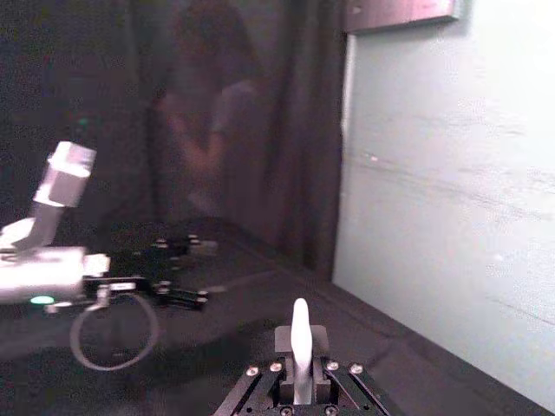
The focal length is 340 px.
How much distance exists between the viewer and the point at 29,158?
0.68 meters

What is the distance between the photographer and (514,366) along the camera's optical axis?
26.60 inches

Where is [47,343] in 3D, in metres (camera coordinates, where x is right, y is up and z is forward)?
(-0.297, -0.175, 0.437)

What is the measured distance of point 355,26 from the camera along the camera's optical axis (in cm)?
80.1

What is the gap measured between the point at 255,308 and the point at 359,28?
0.68m

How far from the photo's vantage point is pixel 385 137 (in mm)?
830

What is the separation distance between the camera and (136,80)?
725 mm

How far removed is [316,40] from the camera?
32.72 inches

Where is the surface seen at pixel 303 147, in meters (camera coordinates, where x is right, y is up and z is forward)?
(0.069, 0.161, 0.907)

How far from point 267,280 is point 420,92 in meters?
0.52

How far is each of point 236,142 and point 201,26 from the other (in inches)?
10.73

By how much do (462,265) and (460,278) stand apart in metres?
0.03

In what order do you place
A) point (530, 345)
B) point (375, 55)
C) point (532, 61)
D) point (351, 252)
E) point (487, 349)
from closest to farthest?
point (532, 61) < point (530, 345) < point (487, 349) < point (375, 55) < point (351, 252)

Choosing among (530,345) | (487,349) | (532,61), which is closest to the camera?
(532,61)

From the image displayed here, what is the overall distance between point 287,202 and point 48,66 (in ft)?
2.01

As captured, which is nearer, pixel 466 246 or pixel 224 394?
pixel 224 394

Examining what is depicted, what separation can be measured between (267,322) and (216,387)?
131 mm

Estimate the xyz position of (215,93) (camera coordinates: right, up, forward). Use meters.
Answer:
(-0.147, 0.276, 0.815)

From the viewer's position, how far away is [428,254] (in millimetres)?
783

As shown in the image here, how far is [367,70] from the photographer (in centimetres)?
83.9

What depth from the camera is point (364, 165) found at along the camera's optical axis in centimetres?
89.0

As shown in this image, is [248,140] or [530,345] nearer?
[530,345]
